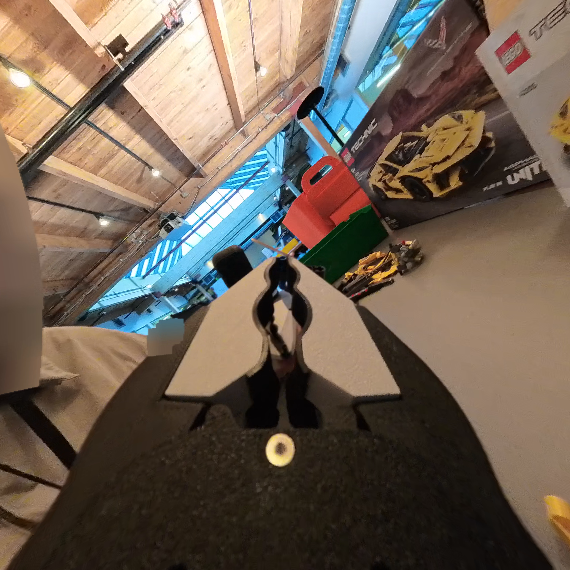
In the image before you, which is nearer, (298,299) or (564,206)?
(298,299)

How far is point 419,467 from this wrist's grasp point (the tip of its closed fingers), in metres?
0.12

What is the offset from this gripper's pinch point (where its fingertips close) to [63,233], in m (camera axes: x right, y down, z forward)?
(-3.620, -0.830, 3.750)

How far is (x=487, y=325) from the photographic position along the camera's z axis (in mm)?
213

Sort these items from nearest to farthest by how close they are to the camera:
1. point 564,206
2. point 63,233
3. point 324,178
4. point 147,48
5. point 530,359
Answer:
1. point 530,359
2. point 564,206
3. point 324,178
4. point 147,48
5. point 63,233

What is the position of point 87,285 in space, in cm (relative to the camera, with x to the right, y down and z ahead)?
(-412.0, 1.6, 499.4)

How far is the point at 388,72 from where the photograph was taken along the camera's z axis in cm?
465.9

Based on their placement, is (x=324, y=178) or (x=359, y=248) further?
(x=324, y=178)

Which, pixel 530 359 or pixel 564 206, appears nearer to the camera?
pixel 530 359

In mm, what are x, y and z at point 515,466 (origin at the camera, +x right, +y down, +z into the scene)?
(124, 98, 129)

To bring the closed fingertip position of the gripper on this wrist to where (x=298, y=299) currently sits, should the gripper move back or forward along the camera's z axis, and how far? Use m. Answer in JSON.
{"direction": "back", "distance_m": 0.051}

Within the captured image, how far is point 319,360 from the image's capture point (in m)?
0.07

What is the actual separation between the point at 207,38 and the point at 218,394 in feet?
14.41

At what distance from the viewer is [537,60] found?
0.663ft

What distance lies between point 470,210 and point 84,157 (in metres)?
4.31

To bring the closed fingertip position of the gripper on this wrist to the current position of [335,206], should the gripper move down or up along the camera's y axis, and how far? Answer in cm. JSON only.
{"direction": "up", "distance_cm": 27.2}

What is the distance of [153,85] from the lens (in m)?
2.98

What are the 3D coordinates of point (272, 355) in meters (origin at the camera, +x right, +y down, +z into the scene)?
(-0.011, 0.066, 0.224)

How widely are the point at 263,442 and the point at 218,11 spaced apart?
13.003 feet

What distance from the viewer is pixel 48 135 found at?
7.202 feet

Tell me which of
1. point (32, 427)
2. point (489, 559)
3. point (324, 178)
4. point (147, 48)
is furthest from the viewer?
point (147, 48)

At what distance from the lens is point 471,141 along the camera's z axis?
14.25 inches

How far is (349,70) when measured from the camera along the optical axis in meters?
4.86

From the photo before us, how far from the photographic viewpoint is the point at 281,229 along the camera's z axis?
4.47m

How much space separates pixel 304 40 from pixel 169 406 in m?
6.04

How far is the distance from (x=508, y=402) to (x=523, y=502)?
56mm

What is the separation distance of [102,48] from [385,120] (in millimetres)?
2972
